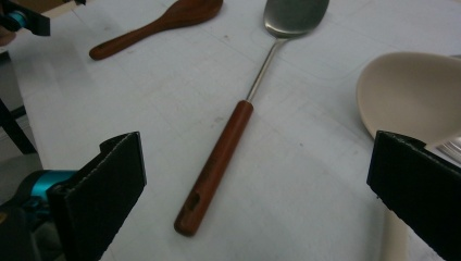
Along the camera's depth axis, is the metal spoon at <294, 16> closer or farther than the brown wooden handle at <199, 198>?
Options: closer | farther
farther
Relative to the brown wooden spoon at <189, 12>, is the brown wooden handle farther from or closer to the camera?
Options: closer | farther
closer
Which side of the image would the metal spoon at <294, 16> move toward on its way to the brown wooden handle, the left or the right?
Options: right | left
left
Tell me whether the brown wooden spoon at <189, 12> is left or right of the metal spoon at <294, 16> in the image.
Options: right | left
left
